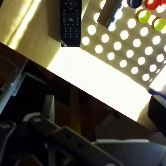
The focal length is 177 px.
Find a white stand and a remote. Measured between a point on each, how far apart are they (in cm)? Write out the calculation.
White stand: at (4, 98), depth ≈ 75.3 cm
Remote: at (70, 18), depth ≈ 45.5 cm
Gap in the image plane ≈ 36.6 cm
Depth gap = 75.3 − 45.5 = 29.8 cm
Distance = √(gap in the image plane² + depth gap²) = √(36.6² + 29.8²) = 47.2 cm
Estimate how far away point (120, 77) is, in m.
0.559
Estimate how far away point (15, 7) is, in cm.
47.0
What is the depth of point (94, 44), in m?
0.513
